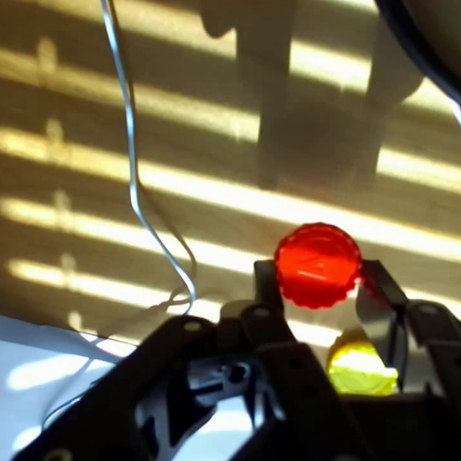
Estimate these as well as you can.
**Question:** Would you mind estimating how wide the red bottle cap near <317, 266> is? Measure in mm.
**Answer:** Approximately 29mm.

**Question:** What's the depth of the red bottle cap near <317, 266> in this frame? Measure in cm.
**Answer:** Approximately 15.7cm.

